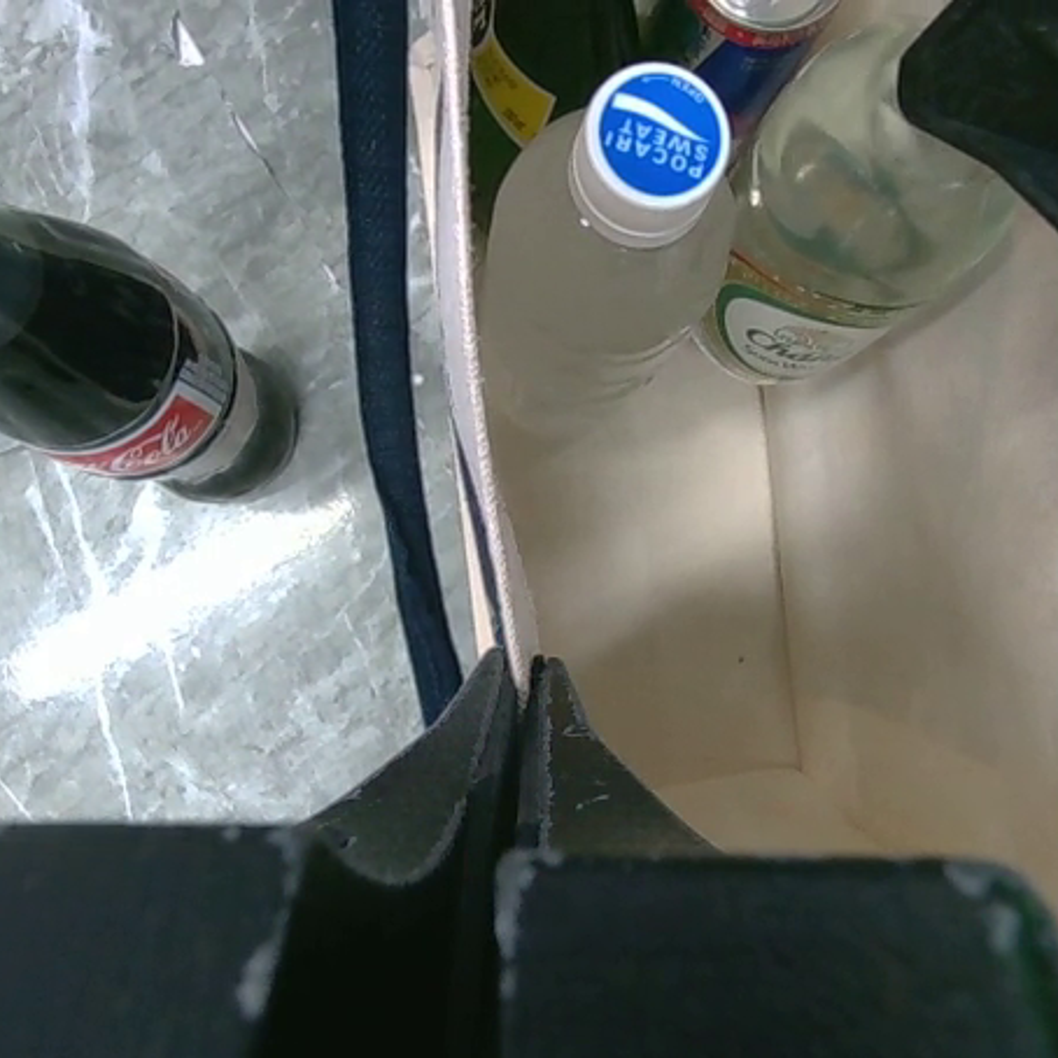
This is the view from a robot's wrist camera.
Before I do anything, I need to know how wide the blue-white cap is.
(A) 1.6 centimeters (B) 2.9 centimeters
(B)
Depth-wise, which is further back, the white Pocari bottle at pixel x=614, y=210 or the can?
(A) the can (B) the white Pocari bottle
(A)
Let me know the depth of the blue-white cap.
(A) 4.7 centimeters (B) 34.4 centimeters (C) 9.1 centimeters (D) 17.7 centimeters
(D)
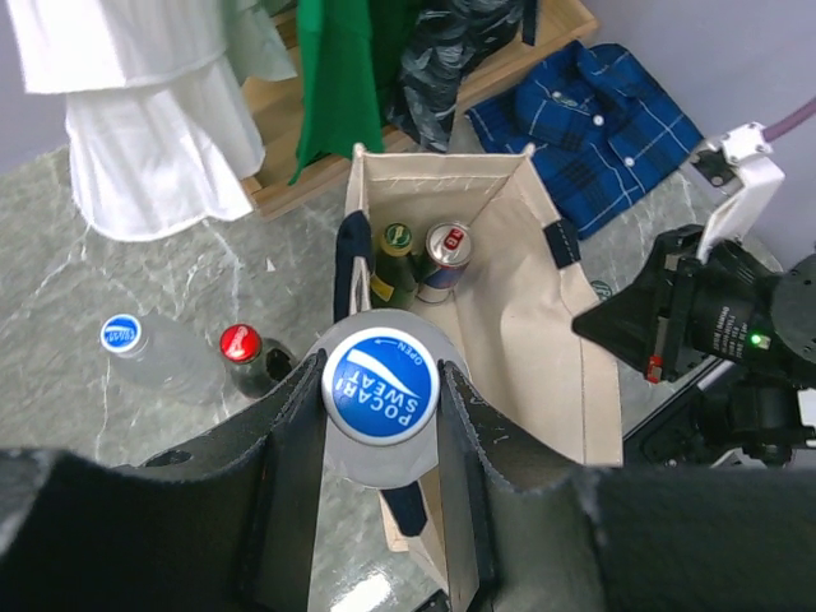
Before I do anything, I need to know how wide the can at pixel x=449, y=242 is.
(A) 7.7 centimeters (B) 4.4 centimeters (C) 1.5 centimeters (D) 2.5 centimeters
(B)
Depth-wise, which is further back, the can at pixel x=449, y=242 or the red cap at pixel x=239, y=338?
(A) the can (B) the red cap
(A)
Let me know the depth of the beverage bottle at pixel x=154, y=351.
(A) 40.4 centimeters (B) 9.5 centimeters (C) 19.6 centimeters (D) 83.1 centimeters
(A)
